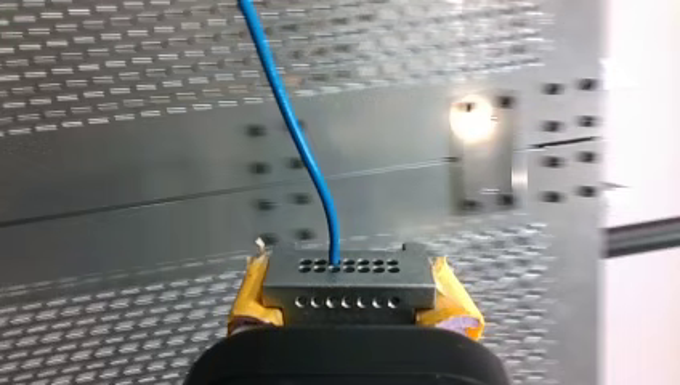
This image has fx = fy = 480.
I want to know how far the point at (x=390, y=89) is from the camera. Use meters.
0.386 metres
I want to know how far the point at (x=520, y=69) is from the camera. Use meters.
0.390 metres
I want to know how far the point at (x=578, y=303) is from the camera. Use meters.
0.433 metres
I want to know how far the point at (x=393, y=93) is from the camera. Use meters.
0.387 metres
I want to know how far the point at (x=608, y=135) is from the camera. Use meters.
0.445 metres
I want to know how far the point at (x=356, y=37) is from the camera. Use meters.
0.377 metres
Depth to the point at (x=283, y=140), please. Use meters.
0.388 metres
